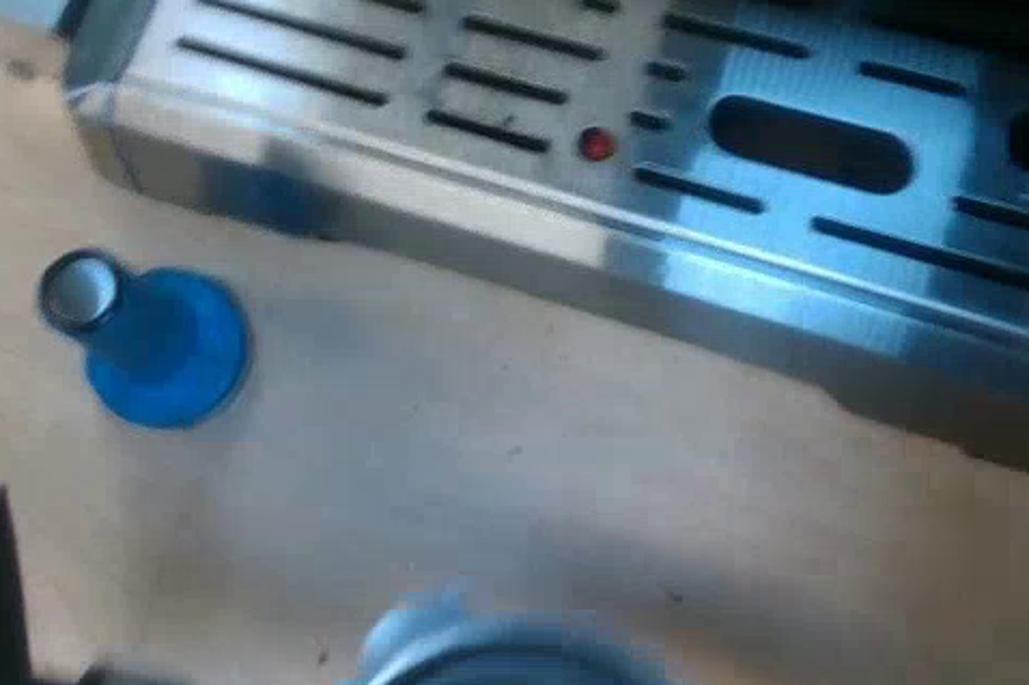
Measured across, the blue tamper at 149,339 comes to 4.6 centimetres.
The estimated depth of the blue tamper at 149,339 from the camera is 37.1 centimetres.
